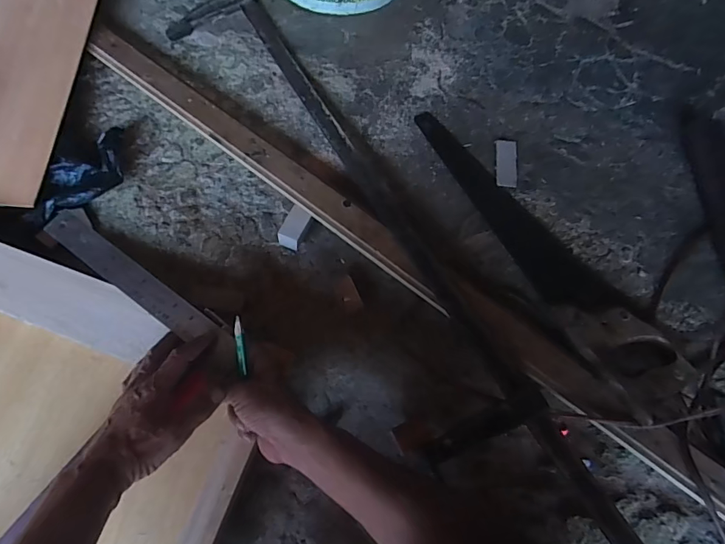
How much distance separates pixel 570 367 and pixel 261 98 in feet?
2.002

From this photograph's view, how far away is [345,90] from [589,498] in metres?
0.650

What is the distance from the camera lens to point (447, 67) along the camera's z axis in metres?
0.732

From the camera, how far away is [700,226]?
2.056ft

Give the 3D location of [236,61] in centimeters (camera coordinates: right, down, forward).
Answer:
(-21.3, -35.5, 72.5)

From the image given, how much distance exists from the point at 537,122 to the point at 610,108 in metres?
0.128

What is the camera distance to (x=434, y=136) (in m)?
0.679

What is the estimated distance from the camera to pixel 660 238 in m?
0.630

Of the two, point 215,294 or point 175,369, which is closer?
point 175,369

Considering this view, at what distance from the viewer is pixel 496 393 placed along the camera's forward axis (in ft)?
1.715

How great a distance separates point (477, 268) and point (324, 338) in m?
0.240

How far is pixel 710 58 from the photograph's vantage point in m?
0.732

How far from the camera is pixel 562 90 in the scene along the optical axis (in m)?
0.716

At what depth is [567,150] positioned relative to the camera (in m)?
0.671

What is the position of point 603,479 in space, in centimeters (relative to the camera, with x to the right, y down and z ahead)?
(30.3, 26.1, 54.2)

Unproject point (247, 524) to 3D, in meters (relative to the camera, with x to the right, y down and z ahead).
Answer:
(-0.140, 0.308, 0.526)

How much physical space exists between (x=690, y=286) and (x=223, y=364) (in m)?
0.633

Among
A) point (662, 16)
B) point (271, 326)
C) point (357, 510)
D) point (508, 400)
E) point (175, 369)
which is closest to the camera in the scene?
point (357, 510)

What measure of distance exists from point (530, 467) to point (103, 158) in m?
0.722

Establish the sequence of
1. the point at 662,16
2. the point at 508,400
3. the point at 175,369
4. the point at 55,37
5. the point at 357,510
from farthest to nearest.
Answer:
1. the point at 662,16
2. the point at 55,37
3. the point at 508,400
4. the point at 175,369
5. the point at 357,510

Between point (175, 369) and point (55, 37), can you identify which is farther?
point (55, 37)

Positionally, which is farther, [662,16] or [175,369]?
[662,16]

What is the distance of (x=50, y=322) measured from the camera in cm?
52.3
